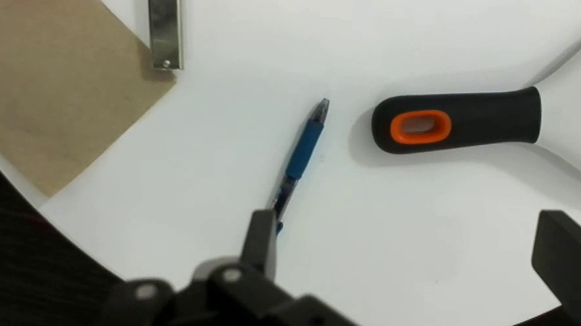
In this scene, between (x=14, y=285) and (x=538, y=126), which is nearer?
(x=538, y=126)

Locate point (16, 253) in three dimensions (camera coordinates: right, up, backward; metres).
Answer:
(-0.584, -0.193, -1.054)

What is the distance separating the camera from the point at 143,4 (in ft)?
0.937

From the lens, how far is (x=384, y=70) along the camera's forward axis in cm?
30.9

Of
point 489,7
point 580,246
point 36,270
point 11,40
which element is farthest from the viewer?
point 36,270

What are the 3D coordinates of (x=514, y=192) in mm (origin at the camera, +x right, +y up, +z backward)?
(161, -21, -339)

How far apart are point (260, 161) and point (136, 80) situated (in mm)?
90

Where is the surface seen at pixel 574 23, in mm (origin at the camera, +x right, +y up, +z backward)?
(189, 93, -313)

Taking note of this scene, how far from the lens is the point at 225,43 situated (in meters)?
0.296

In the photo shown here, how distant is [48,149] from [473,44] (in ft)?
0.899

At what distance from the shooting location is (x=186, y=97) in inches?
11.85

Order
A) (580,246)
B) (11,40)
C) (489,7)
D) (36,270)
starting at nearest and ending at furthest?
(580,246), (11,40), (489,7), (36,270)

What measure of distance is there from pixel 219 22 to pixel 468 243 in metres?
0.230

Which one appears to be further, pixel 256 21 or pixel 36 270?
pixel 36 270

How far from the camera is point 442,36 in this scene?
308mm

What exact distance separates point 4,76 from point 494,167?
315mm

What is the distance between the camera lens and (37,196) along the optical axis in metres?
0.302

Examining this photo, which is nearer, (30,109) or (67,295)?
(30,109)

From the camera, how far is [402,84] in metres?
0.312

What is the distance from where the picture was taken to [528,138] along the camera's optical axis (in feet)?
1.006

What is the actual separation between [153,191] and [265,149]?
0.251ft

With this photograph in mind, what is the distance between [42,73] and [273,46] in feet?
0.444

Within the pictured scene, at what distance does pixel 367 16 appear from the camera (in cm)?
30.0
